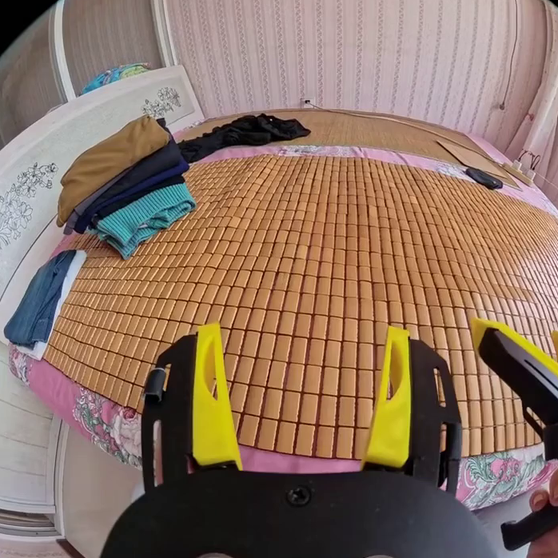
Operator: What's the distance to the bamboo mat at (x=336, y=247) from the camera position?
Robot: 42.2 cm.
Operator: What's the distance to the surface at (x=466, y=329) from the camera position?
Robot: 26.9 cm.
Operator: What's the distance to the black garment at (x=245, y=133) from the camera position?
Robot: 87.5 cm.
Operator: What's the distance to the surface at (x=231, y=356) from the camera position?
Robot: 30.2 cm.
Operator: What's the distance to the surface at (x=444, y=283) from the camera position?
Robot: 33.3 cm.
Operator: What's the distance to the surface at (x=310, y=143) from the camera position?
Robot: 84.2 cm.
